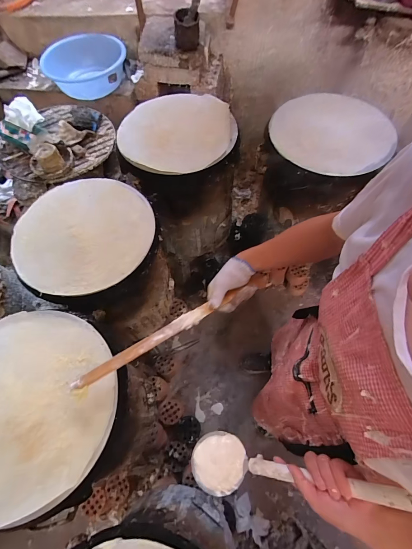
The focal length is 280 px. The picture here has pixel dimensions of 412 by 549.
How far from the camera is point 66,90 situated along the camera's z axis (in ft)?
4.227

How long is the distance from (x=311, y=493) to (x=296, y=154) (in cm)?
86.3

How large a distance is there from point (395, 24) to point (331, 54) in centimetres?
35.6

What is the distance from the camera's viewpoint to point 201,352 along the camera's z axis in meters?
1.451

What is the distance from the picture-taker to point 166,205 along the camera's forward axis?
1015mm

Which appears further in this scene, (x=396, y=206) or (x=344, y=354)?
(x=344, y=354)

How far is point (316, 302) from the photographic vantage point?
58.54 inches

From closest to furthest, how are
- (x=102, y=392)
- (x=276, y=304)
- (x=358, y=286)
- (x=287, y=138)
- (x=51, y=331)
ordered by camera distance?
(x=358, y=286)
(x=102, y=392)
(x=51, y=331)
(x=287, y=138)
(x=276, y=304)

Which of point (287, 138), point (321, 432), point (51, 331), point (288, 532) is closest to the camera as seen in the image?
point (321, 432)

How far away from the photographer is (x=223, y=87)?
1374mm

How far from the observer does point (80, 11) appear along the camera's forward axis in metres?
1.287

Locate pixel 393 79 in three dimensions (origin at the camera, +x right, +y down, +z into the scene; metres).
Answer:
(0.680, -0.708, 1.020)

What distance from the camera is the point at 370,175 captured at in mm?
847

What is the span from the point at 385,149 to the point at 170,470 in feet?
4.553

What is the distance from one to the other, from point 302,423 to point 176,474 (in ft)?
2.662

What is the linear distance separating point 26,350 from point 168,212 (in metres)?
0.629

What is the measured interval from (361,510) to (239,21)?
5.150 feet

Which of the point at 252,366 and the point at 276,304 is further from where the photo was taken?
the point at 276,304

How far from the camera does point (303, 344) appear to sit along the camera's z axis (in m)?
0.544

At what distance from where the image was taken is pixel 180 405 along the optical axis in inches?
48.57

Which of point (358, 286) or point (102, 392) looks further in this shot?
point (102, 392)

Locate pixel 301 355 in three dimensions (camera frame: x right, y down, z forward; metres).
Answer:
(0.181, 0.153, 0.533)

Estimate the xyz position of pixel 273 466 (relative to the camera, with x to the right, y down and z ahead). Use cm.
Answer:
(10.7, 30.8, 45.0)
